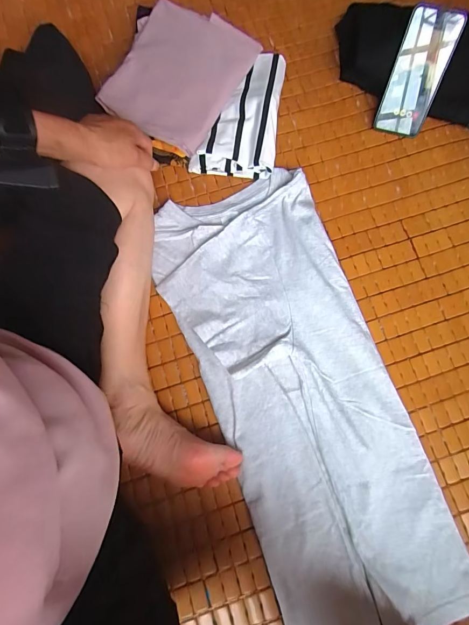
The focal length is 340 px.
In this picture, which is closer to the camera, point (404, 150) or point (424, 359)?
point (424, 359)

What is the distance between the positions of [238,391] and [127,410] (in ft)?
0.486

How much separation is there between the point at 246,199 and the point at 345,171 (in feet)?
0.581

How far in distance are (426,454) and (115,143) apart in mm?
568

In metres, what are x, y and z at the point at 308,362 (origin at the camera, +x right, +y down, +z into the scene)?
(0.103, 0.070, 0.471)

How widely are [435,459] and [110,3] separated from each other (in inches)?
38.58

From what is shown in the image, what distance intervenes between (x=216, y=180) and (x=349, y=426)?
1.413 ft

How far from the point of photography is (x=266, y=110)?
0.549m

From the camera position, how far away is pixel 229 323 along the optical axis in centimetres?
50.2

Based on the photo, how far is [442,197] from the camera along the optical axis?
55.1cm

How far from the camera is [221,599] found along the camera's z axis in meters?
0.439

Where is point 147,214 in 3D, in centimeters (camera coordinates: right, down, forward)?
(-11.8, -13.5, 47.7)

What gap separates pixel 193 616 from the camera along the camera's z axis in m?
0.434

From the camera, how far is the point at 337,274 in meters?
0.508

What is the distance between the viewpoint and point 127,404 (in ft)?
1.486

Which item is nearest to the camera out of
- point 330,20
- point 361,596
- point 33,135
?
point 33,135

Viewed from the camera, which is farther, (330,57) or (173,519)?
(330,57)

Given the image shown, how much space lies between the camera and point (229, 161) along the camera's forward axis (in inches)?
21.60

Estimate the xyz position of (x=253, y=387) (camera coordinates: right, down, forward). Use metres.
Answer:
(0.028, 0.106, 0.487)

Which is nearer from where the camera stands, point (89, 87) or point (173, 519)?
point (173, 519)

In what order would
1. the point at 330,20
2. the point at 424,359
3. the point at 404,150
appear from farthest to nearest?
the point at 330,20 → the point at 404,150 → the point at 424,359

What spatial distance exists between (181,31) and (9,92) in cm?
29.5

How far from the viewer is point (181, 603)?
0.436m
